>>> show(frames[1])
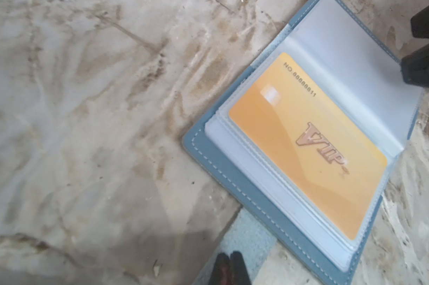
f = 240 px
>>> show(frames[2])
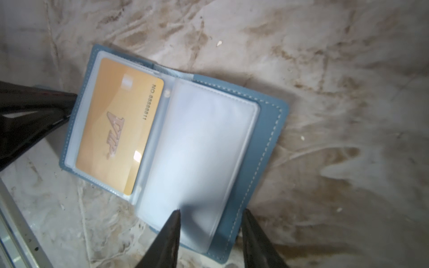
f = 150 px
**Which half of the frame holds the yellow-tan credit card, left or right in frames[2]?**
left

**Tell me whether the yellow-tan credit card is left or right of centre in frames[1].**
right

